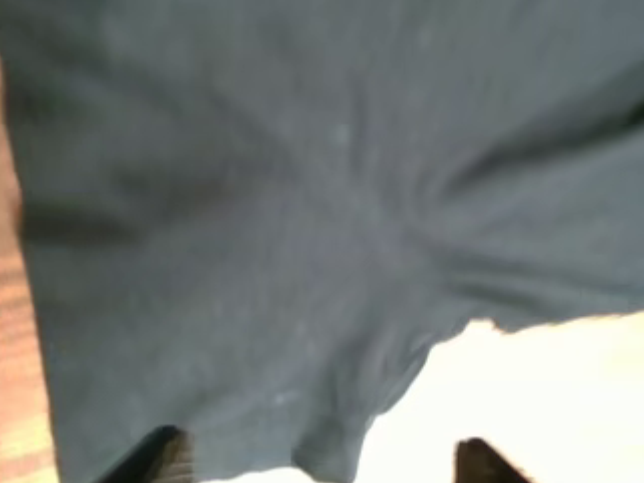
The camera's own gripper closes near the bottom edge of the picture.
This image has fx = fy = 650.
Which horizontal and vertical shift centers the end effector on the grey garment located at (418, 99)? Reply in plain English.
Correction is 30 mm to the right and 18 mm up.
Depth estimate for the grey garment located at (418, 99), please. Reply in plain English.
Its depth is about 208 mm.
